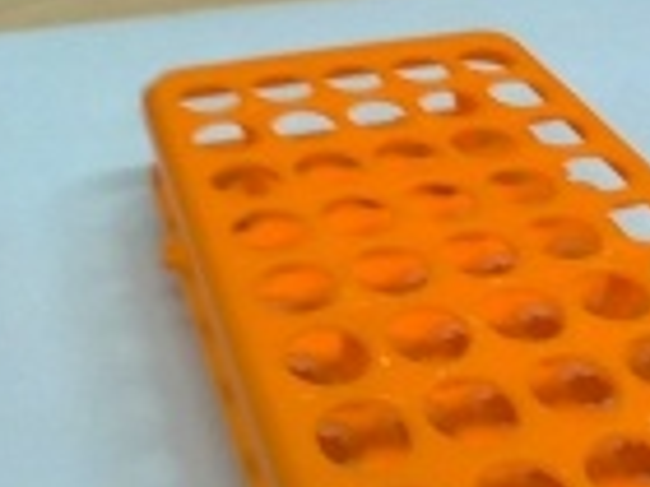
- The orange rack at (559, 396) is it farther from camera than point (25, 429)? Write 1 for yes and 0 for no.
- 0
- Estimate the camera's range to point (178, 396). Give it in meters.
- roughly 0.269 meters
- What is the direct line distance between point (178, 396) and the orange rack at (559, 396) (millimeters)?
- roughly 105 millimeters
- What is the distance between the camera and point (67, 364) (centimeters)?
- roughly 27.7 centimeters
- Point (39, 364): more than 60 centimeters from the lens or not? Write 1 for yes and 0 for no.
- 0
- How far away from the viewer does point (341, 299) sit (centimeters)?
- roughly 22.6 centimeters
